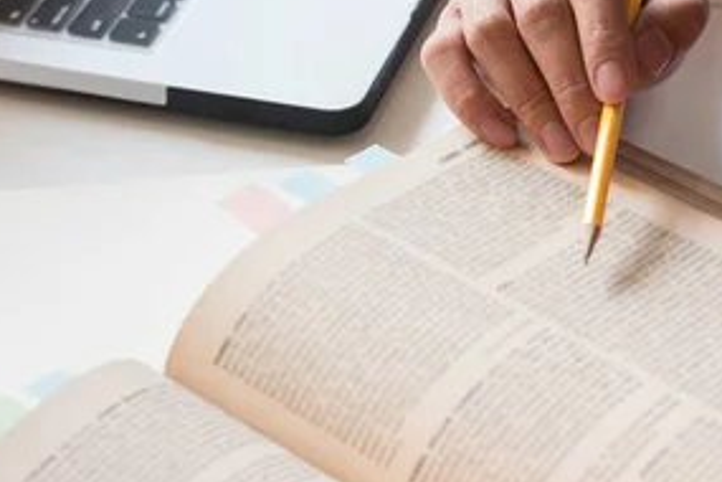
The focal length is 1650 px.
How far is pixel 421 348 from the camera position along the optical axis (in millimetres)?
719

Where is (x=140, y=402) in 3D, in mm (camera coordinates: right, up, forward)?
(-95, -70, 716)

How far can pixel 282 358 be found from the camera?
2.39ft

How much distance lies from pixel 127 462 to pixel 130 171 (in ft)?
0.84

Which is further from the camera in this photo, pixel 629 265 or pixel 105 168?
pixel 105 168

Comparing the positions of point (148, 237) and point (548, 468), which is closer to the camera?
point (548, 468)

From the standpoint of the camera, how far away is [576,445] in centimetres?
67

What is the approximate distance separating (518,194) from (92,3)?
314 mm

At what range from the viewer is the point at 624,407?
2.25ft

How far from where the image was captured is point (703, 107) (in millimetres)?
899

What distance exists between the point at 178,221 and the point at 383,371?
204mm

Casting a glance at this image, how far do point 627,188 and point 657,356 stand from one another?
123 millimetres

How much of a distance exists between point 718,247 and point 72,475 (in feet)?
1.03

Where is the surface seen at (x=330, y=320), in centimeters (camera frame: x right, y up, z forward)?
(-1, -4, 73)

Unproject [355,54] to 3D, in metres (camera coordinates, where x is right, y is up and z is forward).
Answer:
(0.00, 0.10, 0.94)

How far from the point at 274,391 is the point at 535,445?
0.12 meters

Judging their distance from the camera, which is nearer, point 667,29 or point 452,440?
point 452,440

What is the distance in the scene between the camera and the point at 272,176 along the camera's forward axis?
89cm

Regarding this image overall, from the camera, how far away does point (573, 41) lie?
0.84m

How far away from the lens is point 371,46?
941 mm

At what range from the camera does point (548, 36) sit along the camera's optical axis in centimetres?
84
